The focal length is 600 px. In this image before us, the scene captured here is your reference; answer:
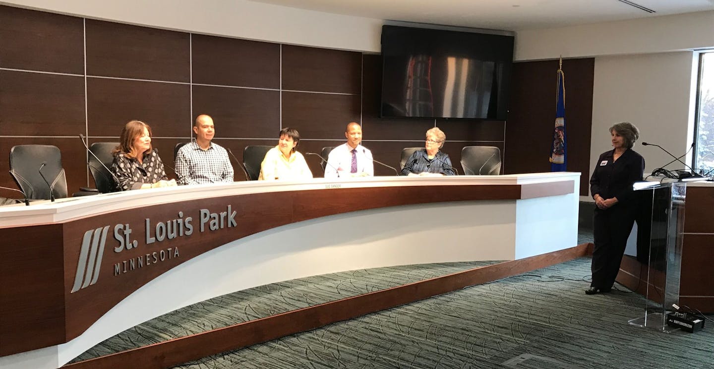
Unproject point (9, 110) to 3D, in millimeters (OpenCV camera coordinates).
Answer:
(-3102, -657, 5371)

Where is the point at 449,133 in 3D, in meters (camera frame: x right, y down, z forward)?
(1.35, -0.74, 8.77)

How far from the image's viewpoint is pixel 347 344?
11.2 feet

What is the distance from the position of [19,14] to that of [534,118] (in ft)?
21.5

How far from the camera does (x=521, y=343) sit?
3455mm

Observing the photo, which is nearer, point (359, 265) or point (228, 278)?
point (228, 278)

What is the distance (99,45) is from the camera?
5910 mm

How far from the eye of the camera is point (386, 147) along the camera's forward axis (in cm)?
839

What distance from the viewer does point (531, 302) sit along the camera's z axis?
14.3 ft

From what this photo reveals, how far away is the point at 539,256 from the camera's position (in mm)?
5469

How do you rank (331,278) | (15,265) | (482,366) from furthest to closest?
(331,278) > (482,366) > (15,265)

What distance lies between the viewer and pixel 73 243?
8.77 ft

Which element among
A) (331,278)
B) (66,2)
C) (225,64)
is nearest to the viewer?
(331,278)

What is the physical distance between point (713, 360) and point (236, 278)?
9.52ft

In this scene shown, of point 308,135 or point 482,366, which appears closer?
point 482,366

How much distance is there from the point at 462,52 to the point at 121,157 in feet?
17.7

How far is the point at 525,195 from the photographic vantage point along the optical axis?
529 centimetres

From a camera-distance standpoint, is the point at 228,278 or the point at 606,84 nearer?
the point at 228,278

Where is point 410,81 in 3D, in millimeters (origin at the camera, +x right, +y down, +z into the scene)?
(711, -1373, 8039)

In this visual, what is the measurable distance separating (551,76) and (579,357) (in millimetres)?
6065

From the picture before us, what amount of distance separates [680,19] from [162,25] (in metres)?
5.95

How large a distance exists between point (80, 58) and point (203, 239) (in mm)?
3130

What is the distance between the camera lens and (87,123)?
19.3 ft
